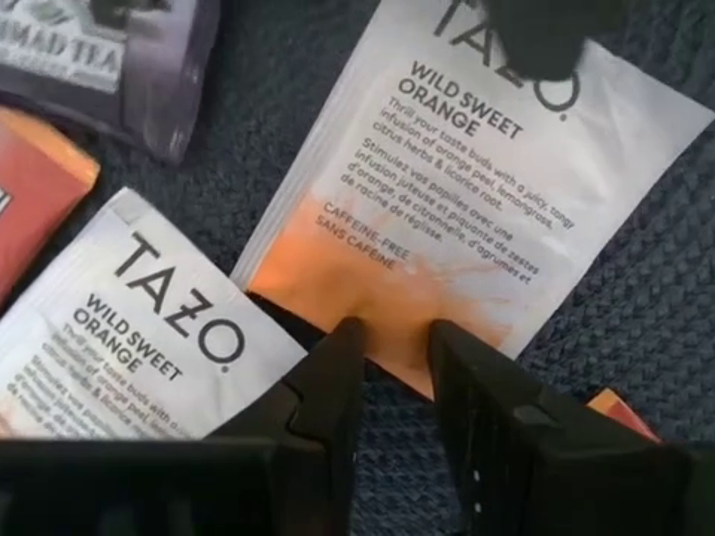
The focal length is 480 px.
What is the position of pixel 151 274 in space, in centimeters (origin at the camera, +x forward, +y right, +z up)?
(9.8, -4.2, -0.1)

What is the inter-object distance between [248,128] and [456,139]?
4.4 cm

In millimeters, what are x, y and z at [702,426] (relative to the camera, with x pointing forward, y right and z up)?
(108, 79, -36)

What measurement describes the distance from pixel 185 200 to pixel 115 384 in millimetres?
41

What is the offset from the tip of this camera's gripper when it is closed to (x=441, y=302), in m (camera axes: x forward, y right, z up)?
(-0.009, 0.007, 0.011)

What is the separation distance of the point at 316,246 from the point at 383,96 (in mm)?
35

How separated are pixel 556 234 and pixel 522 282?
0.043 feet

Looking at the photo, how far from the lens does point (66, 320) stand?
0.096m

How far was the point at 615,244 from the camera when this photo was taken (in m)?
0.106

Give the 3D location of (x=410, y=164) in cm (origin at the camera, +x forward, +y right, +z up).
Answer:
(10.1, 1.1, 2.2)

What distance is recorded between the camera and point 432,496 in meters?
0.105

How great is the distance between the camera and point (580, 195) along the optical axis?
0.104 meters

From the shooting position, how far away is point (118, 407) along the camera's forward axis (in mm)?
98

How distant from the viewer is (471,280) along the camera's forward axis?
100 millimetres

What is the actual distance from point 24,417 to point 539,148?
12.1 cm

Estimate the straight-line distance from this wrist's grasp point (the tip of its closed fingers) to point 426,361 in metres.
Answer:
0.009

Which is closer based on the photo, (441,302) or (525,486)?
(525,486)

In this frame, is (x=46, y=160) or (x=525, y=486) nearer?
(x=525, y=486)

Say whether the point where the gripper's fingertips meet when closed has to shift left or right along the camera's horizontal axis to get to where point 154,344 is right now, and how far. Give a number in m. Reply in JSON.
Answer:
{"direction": "left", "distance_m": 0.052}

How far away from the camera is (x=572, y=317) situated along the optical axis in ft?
0.341

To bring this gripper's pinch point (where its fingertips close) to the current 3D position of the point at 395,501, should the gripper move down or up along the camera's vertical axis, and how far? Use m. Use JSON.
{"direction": "down", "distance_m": 0.033}

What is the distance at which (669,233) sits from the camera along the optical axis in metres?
0.106

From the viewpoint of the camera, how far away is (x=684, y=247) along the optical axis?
10.7cm

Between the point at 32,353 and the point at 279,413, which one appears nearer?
the point at 279,413
